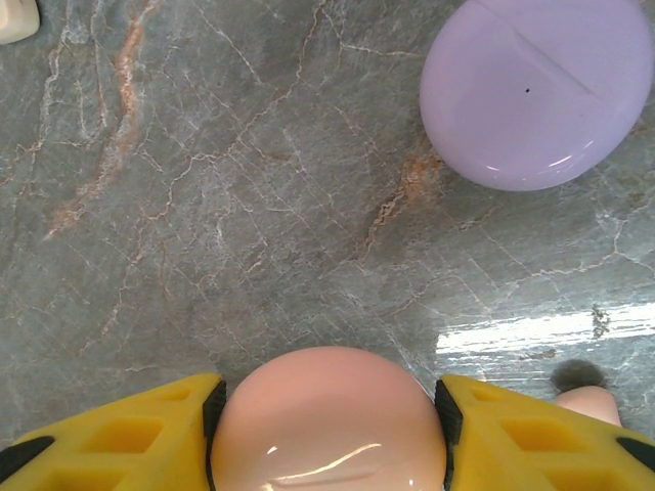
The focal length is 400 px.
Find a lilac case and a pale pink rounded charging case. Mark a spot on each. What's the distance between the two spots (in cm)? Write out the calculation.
Lilac case: at (537, 92), depth ≈ 8.7 cm
Pale pink rounded charging case: at (328, 423), depth ≈ 7.2 cm
Difference across the image ≈ 8.1 cm
Depth difference = 8.7 - 7.2 = 1.5 cm
Total distance = sqrt(difference across the image^2 + depth difference^2) = sqrt(8.1^2 + 1.5^2) = 8.2 cm
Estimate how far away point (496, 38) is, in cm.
8.7
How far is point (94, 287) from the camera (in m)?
0.197
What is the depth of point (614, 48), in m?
0.081
